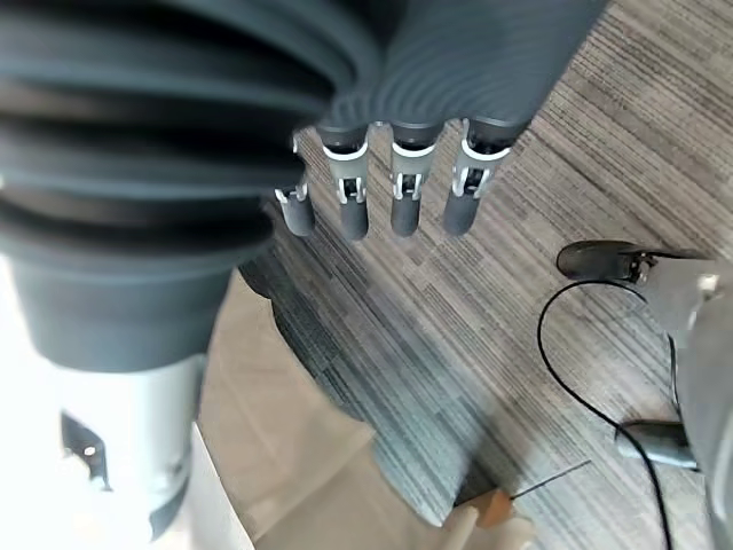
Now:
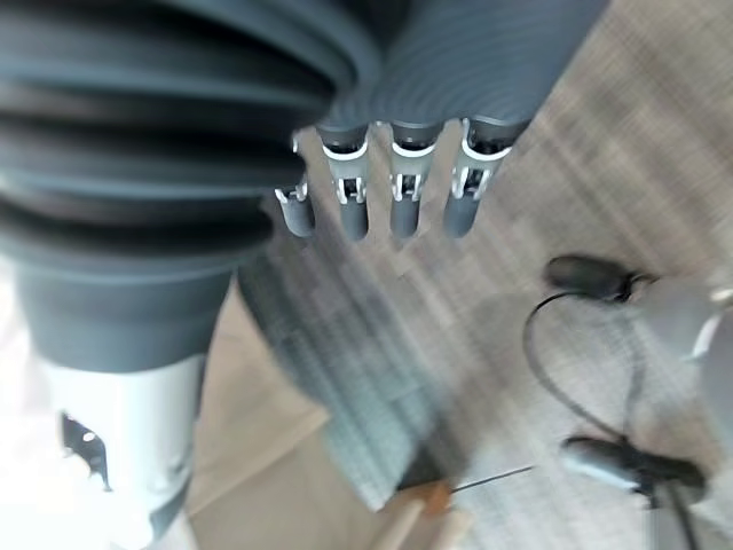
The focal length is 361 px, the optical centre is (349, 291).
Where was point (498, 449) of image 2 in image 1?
[551, 447]
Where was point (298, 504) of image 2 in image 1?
[357, 519]
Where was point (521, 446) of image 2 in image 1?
[573, 440]
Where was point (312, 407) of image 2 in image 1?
[357, 424]
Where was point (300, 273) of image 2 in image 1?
[329, 303]
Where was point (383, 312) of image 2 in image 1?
[412, 327]
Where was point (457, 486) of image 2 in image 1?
[515, 493]
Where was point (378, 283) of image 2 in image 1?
[403, 301]
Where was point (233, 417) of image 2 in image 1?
[285, 442]
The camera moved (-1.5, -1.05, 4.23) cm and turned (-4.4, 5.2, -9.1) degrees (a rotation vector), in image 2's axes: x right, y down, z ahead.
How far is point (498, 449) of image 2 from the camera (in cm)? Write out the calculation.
Same point in image 1: (551, 447)
Lens distortion: small
Corrected for the turn = (551, 447) rotated by (4.4, -5.2, 9.1) degrees = (482, 435)
Shift in x = 482 − 498 = -16 px
Pixels from centre = 482 − 349 = 133 px
Depth = (focal length × move right − pixels from centre × move ahead) / shift = (361 × (-1.5) − 133 × 4.23) / (-16) = (-541.5 − 562.59) / (-16) = -1104.09 / (-16) = 69.0 cm
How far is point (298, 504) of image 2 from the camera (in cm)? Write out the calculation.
Same point in image 1: (357, 519)
Lens distortion: small
Corrected for the turn = (357, 519) rotated by (4.4, -5.2, 9.1) degrees = (292, 479)
Shift in y = 479 − 504 = -25 px
Pixels from centre = 479 − 291 = 188 px
Depth = (focal length × move down − pixels from centre × move ahead) / shift = (361 × (-1.05) − 188 × 4.23) / (-25) = (-379.05 − 795.24) / (-25) = -1174.29 / (-25) = 47.0 cm
